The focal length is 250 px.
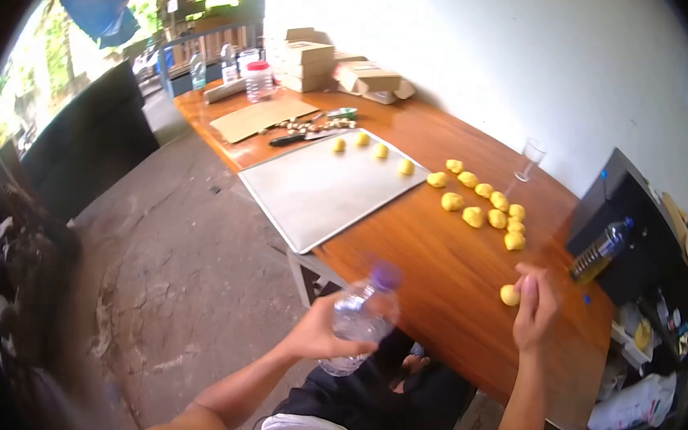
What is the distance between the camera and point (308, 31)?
117.0cm

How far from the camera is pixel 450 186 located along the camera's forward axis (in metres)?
0.669

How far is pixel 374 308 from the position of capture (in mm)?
343

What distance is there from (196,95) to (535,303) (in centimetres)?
151.9

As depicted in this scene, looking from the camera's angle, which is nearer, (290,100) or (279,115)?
(279,115)

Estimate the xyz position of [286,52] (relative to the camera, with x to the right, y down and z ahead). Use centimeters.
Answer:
(-27.9, -76.9, 96.8)

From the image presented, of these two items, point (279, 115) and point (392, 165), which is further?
point (279, 115)

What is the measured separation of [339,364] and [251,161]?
1.951 ft

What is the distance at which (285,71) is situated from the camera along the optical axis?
3.554ft

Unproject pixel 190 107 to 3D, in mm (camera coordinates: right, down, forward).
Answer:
(-793, -556, 1018)

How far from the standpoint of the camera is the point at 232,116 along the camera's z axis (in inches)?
35.61

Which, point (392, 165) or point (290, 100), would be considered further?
point (290, 100)

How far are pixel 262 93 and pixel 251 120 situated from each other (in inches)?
8.94

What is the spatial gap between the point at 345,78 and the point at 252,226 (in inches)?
42.25

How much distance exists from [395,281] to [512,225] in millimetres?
379

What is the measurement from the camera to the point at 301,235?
516 millimetres

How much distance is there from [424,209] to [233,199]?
5.088ft

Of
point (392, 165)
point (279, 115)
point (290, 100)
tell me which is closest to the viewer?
point (392, 165)

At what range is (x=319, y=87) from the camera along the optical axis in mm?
1083

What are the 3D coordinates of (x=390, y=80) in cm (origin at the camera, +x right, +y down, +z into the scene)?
(19.5, -58.1, 94.5)

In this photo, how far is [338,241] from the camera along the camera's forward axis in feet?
1.696

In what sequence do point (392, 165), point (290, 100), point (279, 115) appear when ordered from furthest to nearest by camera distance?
point (290, 100) > point (279, 115) > point (392, 165)

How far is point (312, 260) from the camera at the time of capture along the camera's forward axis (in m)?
0.769
